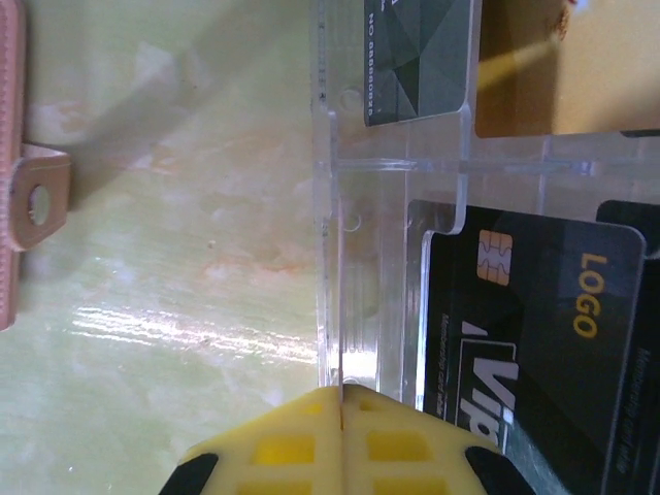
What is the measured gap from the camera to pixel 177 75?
12.3 centimetres

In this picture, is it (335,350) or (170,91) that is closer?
(170,91)

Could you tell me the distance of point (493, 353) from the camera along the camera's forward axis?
8.4 cm

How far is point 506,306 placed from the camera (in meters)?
0.081

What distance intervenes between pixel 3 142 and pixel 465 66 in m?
0.134

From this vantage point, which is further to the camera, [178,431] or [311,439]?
[178,431]

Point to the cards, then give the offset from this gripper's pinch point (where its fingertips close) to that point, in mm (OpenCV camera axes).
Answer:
(535, 331), offset (37, -21, -17)

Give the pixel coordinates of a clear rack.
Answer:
[392,206]

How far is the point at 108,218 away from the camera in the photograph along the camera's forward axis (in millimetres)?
133

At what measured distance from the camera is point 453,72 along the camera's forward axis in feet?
0.256

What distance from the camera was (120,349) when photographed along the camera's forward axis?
0.144 m

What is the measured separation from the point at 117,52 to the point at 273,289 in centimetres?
8.9

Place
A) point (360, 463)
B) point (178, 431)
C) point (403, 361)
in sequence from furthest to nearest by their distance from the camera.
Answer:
point (178, 431)
point (403, 361)
point (360, 463)

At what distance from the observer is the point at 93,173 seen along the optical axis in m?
0.130

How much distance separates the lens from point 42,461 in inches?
6.15

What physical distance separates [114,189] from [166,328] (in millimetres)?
51

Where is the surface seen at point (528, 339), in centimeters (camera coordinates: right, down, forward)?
(3.8, 1.8, 7.7)

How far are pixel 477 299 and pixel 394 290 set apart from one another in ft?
0.093

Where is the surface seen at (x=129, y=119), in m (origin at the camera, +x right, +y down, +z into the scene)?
(-0.064, -0.041, 0.126)
